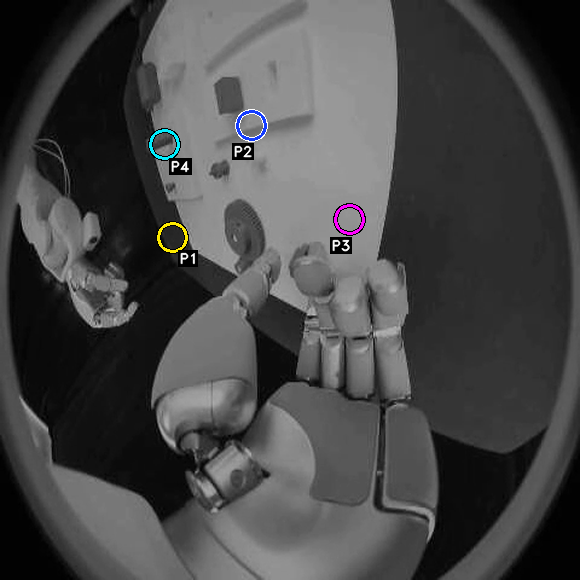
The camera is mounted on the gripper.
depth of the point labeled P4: 149 millimetres
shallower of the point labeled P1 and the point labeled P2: The point labeled P2
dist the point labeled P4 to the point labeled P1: 430 millimetres
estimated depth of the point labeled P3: 116 millimetres
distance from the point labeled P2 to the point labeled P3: 99 millimetres
